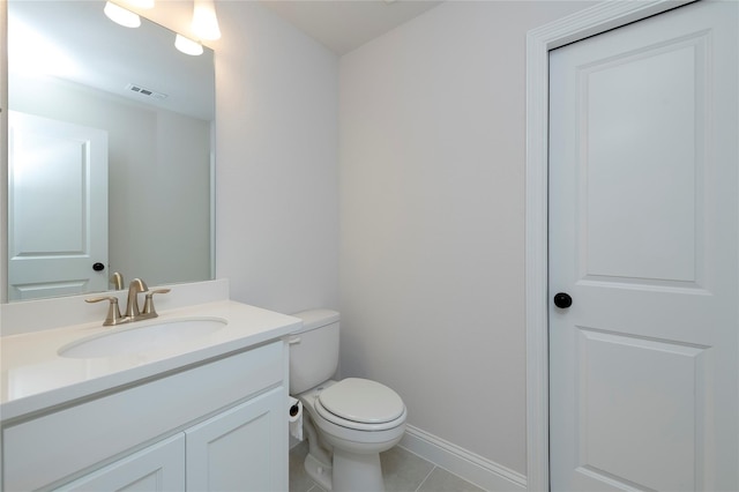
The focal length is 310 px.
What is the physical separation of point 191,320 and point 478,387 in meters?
1.28

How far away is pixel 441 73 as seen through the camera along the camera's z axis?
5.08 feet

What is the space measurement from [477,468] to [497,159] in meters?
1.43

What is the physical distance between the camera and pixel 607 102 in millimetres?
1198

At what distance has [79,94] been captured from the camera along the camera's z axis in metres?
1.08

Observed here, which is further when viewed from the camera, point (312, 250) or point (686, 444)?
point (312, 250)

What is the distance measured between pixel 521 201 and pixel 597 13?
72 cm

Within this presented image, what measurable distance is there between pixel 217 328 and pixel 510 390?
125 centimetres

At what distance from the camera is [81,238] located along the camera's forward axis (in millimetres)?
1084

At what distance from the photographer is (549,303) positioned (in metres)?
1.34

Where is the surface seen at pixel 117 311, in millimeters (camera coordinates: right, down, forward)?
(-877, 227, 1071)

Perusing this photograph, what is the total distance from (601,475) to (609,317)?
0.64 metres

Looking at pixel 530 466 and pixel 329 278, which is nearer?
pixel 530 466

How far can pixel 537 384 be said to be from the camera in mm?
1294

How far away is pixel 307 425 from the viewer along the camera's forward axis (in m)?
1.65

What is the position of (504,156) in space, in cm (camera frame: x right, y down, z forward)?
(60, -40, 137)

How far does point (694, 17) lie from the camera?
106 cm

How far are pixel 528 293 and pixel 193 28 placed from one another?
181 centimetres

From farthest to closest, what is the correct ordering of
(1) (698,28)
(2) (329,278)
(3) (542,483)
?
(2) (329,278)
(3) (542,483)
(1) (698,28)

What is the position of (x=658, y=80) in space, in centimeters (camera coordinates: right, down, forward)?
(104, -60, 111)

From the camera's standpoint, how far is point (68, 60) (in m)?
1.07

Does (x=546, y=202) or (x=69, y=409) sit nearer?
(x=69, y=409)

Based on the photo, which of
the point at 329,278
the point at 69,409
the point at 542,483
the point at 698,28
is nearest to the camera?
the point at 69,409
